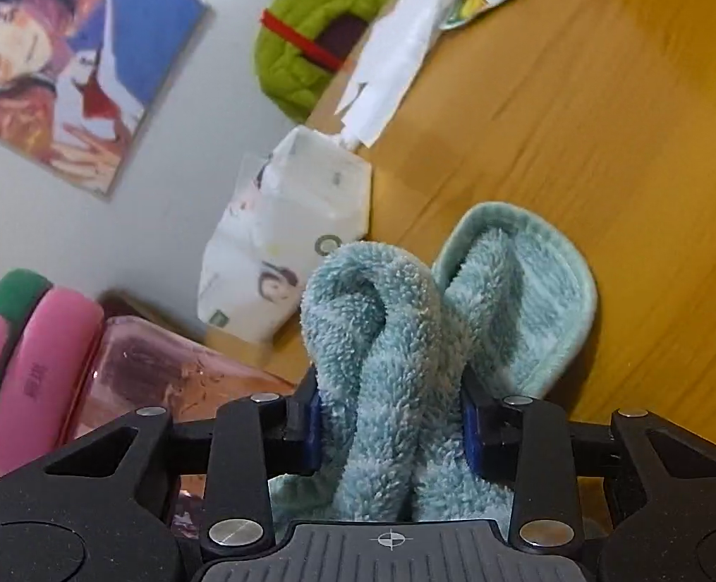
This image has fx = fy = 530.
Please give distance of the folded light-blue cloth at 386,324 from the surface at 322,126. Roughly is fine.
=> 53 cm
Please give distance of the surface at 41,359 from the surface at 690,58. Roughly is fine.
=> 23 cm
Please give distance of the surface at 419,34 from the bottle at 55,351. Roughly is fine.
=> 37 cm
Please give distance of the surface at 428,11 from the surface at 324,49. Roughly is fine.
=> 101 cm
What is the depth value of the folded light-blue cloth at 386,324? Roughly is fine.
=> 11 cm
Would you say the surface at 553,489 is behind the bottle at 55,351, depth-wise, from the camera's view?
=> no
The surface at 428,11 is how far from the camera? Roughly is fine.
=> 38 cm
